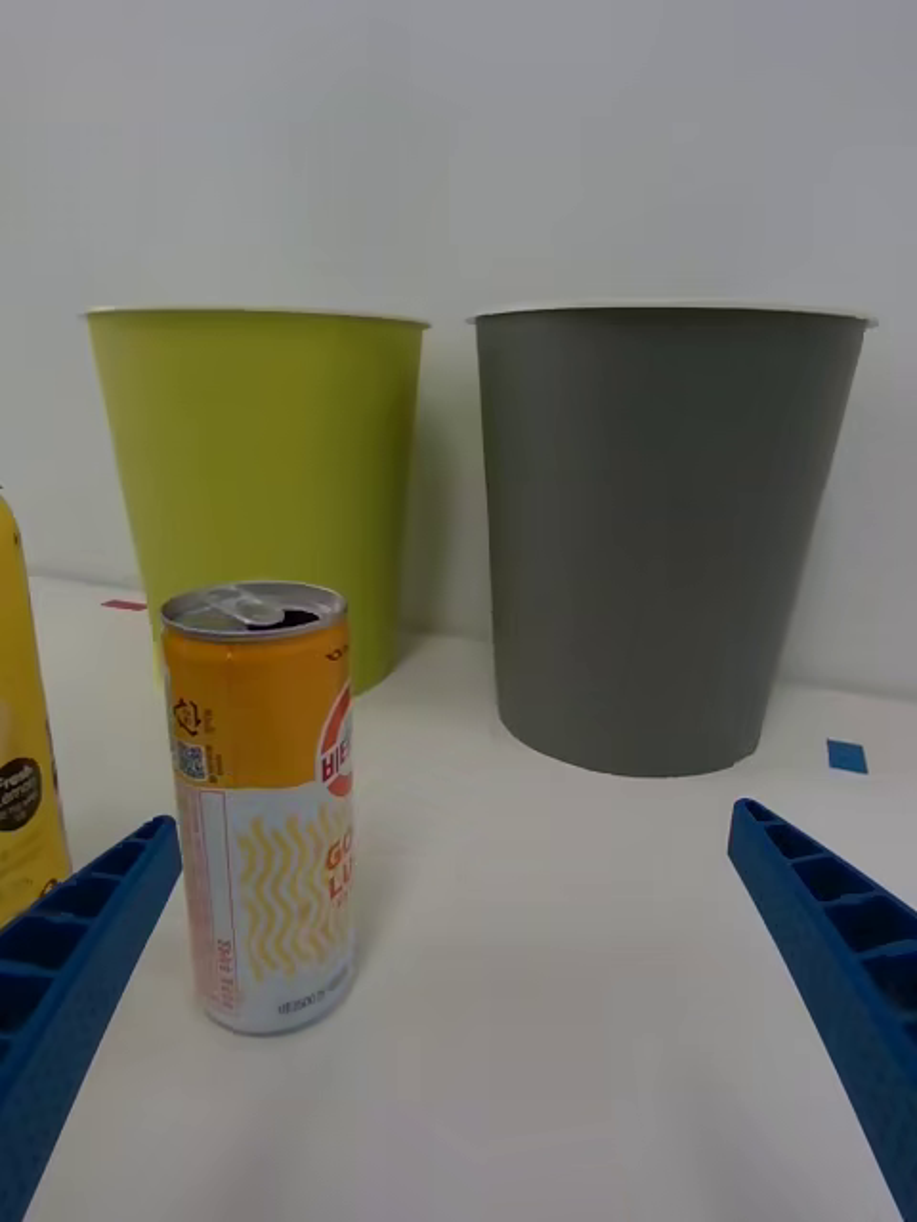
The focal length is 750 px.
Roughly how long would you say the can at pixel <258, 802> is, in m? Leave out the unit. 0.139
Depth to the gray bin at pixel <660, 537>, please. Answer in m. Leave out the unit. 0.348
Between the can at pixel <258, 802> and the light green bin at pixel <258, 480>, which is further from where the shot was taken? light green bin
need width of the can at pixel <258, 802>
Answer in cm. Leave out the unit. 4.9
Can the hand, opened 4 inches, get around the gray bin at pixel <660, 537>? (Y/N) N.
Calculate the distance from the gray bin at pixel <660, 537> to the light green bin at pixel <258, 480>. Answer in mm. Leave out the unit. 213
